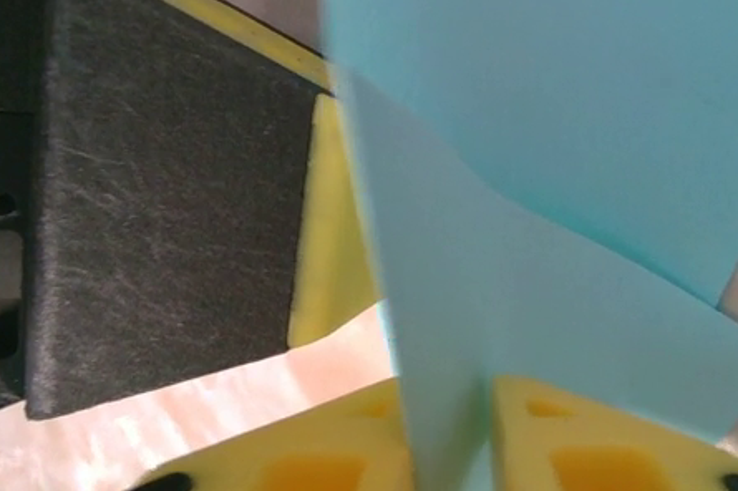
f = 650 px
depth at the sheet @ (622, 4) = 107 millimetres.
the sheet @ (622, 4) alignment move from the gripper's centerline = 27 millimetres right / 49 millimetres up.
